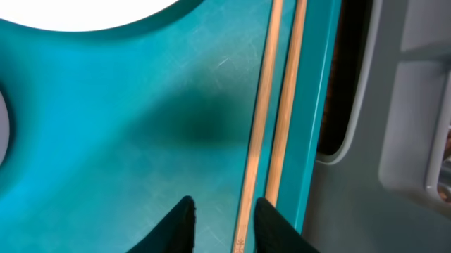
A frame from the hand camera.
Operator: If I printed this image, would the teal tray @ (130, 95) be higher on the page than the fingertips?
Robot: Yes.
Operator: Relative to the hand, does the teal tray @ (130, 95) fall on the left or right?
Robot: Left.
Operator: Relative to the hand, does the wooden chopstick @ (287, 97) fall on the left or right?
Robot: Right.
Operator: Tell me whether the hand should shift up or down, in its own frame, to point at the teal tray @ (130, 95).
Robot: Up.
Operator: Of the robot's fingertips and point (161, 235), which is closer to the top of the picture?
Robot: The robot's fingertips.
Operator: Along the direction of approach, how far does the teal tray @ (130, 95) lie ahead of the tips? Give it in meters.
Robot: 0.059 m.
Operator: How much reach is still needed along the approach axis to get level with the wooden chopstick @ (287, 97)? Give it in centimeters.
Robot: 5.8 cm.
